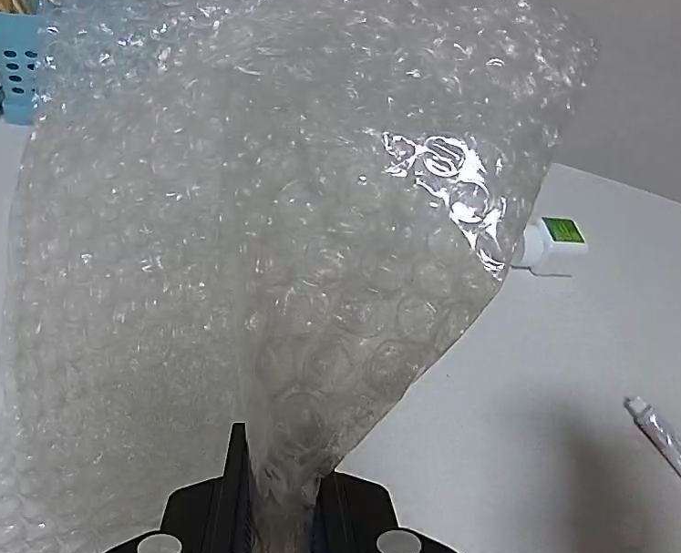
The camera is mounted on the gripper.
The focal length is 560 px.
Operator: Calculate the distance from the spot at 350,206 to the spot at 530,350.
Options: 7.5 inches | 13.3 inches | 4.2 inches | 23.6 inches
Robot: 13.3 inches
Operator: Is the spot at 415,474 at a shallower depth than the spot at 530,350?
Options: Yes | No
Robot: Yes
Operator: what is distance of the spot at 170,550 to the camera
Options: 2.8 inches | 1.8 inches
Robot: 2.8 inches
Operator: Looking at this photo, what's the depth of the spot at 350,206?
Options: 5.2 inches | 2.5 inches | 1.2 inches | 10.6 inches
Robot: 5.2 inches
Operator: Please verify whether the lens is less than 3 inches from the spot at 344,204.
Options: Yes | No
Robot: No
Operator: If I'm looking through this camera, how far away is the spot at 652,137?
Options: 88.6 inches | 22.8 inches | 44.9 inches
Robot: 22.8 inches
